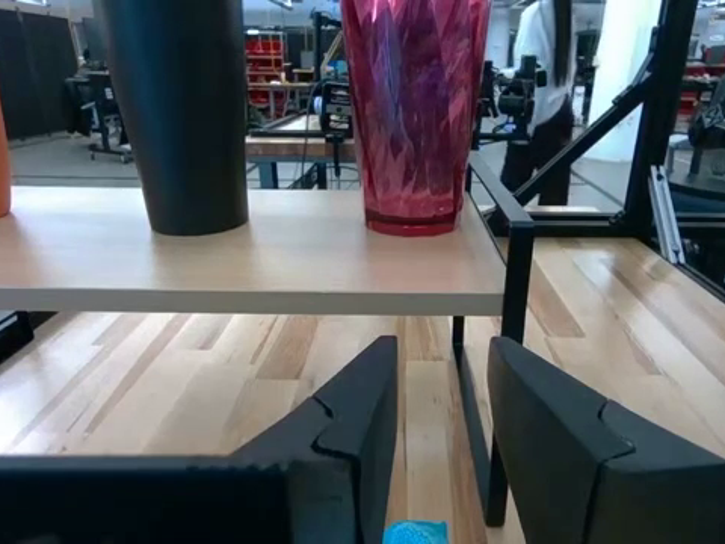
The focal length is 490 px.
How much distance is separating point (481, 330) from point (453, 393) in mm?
110

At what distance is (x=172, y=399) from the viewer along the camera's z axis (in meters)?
0.396

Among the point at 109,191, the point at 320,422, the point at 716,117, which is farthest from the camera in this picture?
the point at 716,117

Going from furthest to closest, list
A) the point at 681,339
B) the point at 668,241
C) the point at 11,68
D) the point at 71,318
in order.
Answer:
1. the point at 11,68
2. the point at 668,241
3. the point at 71,318
4. the point at 681,339

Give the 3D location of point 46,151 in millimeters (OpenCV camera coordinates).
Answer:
(-2907, -1108, 4771)

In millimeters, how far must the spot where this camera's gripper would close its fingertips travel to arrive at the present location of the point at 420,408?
278

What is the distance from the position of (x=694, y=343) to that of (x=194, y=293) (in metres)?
0.448

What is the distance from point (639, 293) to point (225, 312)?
49.2 centimetres

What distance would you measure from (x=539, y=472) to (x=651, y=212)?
29.01 inches

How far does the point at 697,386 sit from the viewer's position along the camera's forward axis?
37.7 cm

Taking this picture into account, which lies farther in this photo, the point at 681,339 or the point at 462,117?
the point at 681,339

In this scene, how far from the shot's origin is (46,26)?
4517 millimetres

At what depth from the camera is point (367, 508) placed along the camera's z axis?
0.214 ft

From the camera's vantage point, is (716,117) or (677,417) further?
(716,117)

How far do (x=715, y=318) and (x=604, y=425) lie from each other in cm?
53.6

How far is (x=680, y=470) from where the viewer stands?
0.042 meters

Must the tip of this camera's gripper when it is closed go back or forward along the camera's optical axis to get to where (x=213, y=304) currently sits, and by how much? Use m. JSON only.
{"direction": "forward", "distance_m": 0.122}

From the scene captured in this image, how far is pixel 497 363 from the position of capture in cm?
9.3

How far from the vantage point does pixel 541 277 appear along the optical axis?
59.3 cm

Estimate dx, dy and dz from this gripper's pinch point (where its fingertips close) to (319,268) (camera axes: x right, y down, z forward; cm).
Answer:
(-4.1, -2.2, 14.1)

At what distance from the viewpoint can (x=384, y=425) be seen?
0.078m

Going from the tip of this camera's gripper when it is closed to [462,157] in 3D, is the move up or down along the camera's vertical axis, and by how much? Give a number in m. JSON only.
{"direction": "up", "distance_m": 0.086}

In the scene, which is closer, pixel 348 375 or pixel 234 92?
pixel 348 375

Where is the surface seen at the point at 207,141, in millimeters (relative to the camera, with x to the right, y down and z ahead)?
(-86, -73, 282)

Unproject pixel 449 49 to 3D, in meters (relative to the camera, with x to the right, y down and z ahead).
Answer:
(0.045, -0.114, 0.247)

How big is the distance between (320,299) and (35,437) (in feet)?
0.885

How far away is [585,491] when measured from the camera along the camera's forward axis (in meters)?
0.060
